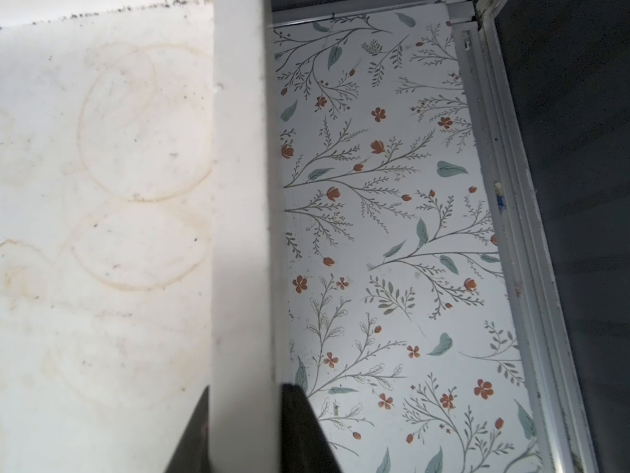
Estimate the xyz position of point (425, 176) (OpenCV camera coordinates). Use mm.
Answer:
(120, -64, 370)

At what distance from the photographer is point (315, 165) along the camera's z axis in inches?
14.39

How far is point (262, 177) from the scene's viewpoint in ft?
0.25

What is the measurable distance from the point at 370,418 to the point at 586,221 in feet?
0.94

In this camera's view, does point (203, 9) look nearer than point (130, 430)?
No

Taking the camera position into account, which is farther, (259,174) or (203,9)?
(203,9)

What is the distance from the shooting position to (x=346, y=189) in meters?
0.36

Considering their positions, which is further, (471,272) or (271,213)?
(471,272)

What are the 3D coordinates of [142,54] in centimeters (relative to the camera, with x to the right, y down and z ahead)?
(-7.3, -7.2, 11.5)

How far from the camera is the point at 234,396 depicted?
0.07 meters

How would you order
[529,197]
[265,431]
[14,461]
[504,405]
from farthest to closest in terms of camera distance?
1. [529,197]
2. [504,405]
3. [14,461]
4. [265,431]

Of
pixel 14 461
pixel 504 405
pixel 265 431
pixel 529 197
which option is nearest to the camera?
pixel 265 431

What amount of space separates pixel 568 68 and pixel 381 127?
0.610ft

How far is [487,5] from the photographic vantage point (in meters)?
0.45

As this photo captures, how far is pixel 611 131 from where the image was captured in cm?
33.1

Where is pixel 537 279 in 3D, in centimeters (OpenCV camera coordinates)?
(24.6, 4.4, 39.7)

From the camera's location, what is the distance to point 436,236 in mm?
358

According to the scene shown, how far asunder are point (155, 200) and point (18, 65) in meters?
0.10

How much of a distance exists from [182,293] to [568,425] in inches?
17.23

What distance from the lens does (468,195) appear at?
0.37 m

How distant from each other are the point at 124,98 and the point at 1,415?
0.400 feet

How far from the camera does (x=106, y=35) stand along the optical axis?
0.381ft

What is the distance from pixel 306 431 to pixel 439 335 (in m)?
0.30
